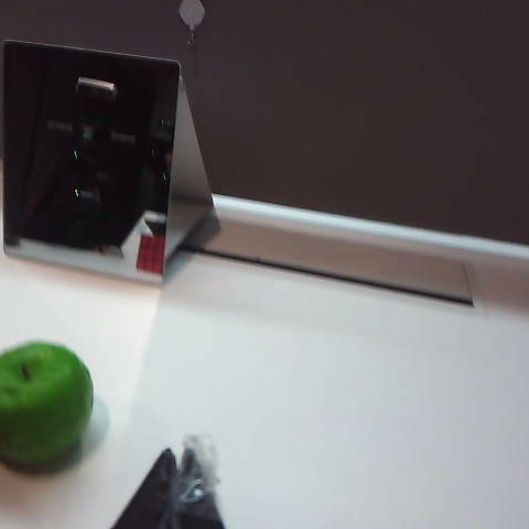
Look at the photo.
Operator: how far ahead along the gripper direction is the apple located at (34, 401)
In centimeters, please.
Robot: 17.0
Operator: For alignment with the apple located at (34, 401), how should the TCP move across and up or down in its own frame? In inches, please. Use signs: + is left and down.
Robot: (4.8, 6.6)
